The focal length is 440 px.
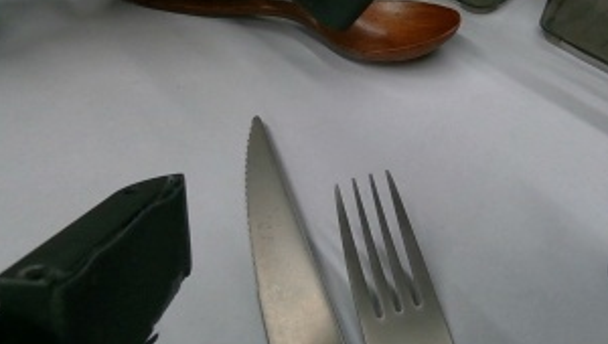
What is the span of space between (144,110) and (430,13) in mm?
130

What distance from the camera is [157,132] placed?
18.8cm

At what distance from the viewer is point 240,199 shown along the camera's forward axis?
0.526ft

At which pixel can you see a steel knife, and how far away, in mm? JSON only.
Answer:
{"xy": [286, 268], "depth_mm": 141}

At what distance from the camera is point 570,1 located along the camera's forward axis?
166 mm

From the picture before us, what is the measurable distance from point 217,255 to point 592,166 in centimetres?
13.2

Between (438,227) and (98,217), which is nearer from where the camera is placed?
(98,217)

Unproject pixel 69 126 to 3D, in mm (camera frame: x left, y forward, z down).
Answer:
(99, 199, -20)

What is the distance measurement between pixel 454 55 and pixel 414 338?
0.126 meters

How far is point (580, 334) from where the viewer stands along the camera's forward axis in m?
0.114

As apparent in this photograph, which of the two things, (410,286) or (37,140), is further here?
(37,140)

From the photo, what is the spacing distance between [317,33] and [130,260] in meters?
0.169

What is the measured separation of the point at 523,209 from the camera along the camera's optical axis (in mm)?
140

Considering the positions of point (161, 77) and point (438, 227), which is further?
point (161, 77)

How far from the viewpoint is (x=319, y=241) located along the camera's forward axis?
0.476 ft

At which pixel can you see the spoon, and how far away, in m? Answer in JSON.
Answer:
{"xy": [402, 23], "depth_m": 0.185}

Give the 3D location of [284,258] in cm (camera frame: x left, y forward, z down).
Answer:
(0.6, 14.3, 2.7)

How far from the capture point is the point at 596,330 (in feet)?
0.373

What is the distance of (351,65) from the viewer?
7.68 inches
